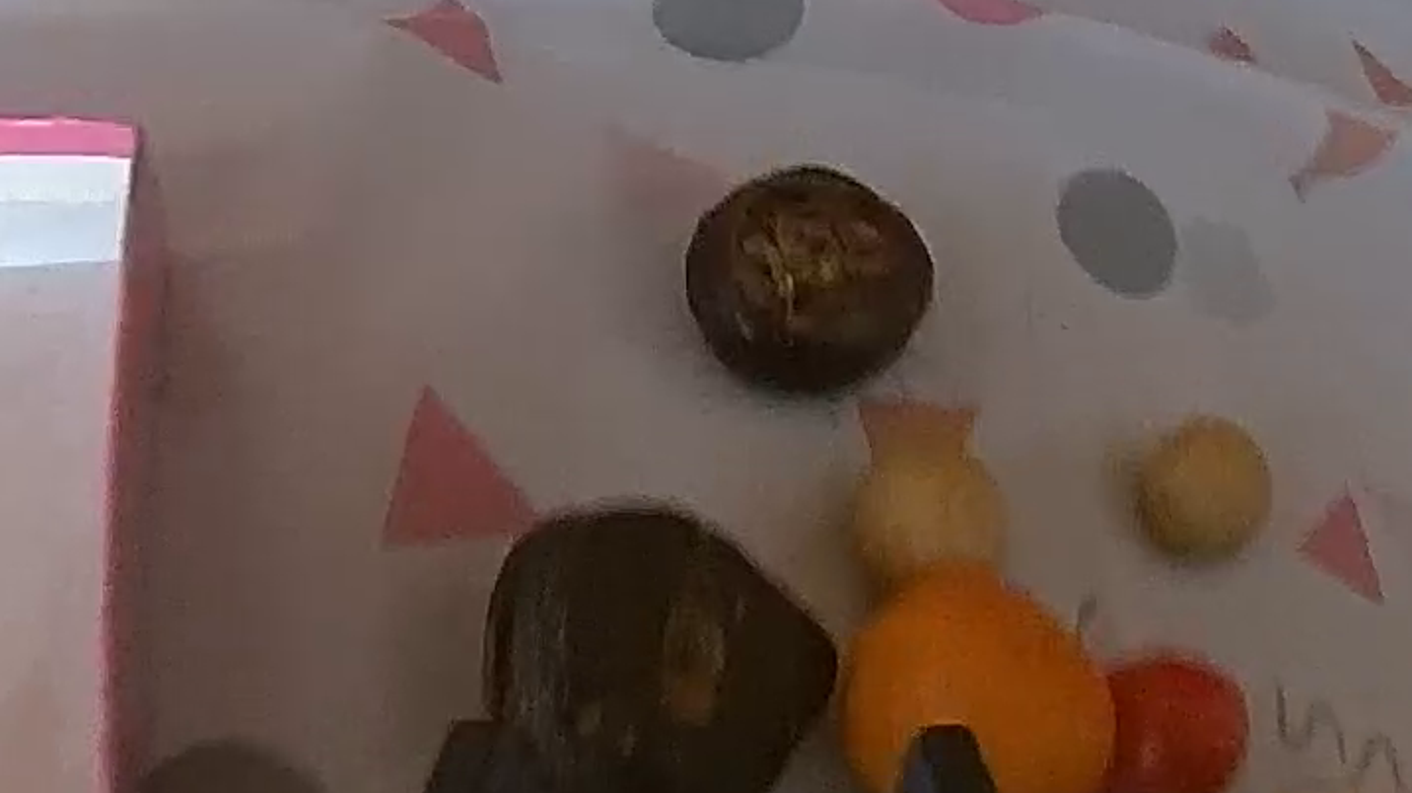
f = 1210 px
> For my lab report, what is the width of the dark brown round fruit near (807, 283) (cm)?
4.0 centimeters
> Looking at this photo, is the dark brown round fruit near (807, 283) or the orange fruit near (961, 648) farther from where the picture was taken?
The dark brown round fruit
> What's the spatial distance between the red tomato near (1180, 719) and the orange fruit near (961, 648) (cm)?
4.1 centimeters
